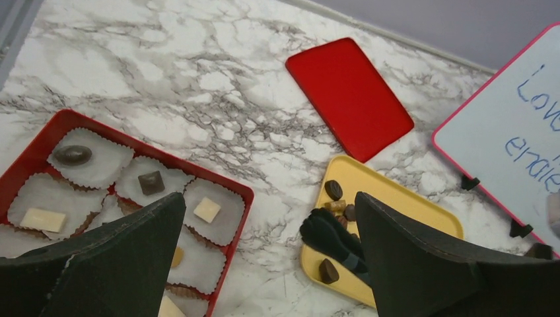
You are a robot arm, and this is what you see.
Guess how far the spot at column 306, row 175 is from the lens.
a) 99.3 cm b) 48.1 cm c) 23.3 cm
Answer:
b)
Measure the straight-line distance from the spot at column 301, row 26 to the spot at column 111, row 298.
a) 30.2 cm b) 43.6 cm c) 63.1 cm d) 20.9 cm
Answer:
c)
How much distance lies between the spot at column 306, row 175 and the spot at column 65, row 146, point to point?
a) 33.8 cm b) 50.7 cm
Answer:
a)
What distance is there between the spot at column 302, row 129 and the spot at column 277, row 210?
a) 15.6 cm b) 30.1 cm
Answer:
a)
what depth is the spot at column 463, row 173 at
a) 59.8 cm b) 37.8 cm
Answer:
a)
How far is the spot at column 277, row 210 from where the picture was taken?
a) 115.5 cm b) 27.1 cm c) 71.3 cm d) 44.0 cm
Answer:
d)
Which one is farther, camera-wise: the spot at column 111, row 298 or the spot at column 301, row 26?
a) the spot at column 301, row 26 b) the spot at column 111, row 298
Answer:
a)
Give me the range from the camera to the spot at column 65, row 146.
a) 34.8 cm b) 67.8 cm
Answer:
a)
